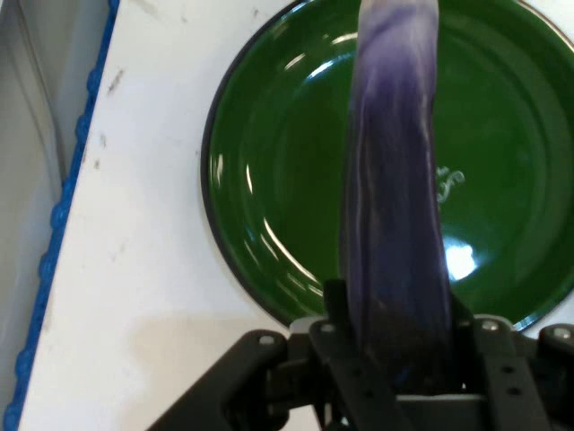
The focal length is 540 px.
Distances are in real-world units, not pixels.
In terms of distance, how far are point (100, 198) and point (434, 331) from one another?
0.846 feet

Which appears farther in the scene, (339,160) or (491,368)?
(339,160)

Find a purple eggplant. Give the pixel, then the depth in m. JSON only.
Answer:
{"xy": [394, 197], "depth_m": 0.150}

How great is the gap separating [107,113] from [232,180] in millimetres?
99

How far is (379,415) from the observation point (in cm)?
9.6

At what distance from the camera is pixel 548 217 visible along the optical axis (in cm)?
30.5

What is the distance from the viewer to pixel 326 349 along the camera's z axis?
125 millimetres

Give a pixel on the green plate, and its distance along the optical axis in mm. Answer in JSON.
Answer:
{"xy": [279, 170], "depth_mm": 331}

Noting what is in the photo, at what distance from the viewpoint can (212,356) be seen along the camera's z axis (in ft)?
1.061

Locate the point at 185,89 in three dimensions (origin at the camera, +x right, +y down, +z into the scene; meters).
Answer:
(-0.066, -0.081, 0.349)

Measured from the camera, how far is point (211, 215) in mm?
313

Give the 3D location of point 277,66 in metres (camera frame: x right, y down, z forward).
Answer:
(-0.006, -0.090, 0.330)

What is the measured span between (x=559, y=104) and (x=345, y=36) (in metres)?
0.128

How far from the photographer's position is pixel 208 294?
1.080 feet

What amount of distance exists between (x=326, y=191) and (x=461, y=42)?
0.395 ft

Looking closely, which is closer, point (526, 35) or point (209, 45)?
point (526, 35)

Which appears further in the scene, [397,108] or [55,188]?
[55,188]

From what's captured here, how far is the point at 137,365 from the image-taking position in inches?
12.87

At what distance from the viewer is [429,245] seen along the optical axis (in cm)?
14.8
